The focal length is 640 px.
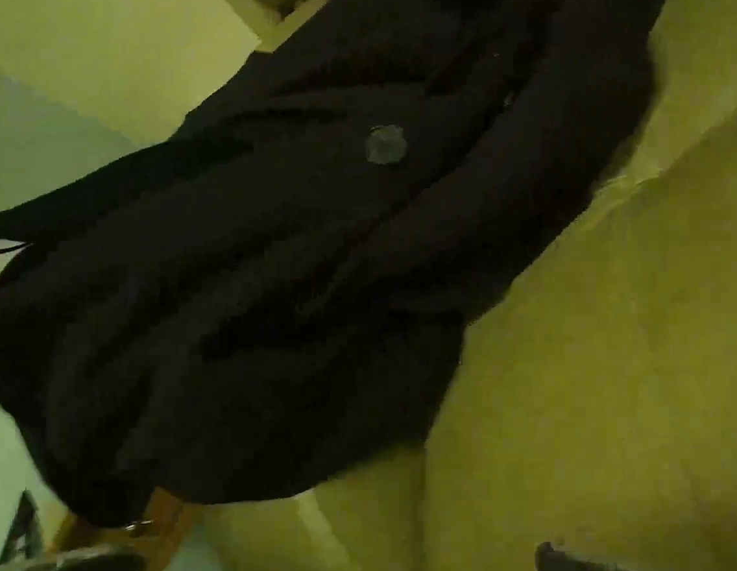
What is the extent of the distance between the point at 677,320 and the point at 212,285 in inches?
8.50

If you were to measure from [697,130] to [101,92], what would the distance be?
1.424 meters

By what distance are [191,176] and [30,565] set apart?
0.304 metres

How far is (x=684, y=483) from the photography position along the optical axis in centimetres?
22.3

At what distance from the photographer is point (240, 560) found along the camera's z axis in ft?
1.244

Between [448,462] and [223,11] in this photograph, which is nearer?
[448,462]

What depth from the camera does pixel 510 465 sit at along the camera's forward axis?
0.974ft

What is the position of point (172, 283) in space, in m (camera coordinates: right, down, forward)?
(-0.099, -0.003, 0.318)

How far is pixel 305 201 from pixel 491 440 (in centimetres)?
15.5

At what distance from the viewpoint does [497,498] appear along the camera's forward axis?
11.64 inches

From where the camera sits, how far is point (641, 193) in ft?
1.035

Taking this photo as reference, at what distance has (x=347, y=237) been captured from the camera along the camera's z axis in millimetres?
326

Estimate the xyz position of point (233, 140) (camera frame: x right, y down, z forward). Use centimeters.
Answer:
(-7.6, -8.5, 36.7)

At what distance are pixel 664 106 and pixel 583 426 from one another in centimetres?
17.4

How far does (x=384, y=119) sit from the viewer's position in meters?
0.356

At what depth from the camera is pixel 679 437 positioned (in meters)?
0.232

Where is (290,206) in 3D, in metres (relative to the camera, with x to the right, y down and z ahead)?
(-0.040, -0.043, 0.330)

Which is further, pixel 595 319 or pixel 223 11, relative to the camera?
pixel 223 11

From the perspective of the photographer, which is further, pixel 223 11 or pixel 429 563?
pixel 223 11

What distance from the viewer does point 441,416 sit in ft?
1.197

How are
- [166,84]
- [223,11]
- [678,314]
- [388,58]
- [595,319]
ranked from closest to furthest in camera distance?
1. [678,314]
2. [595,319]
3. [388,58]
4. [223,11]
5. [166,84]

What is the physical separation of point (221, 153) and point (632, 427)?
10.32 inches

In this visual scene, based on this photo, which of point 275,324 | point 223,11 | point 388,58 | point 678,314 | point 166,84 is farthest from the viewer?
point 166,84
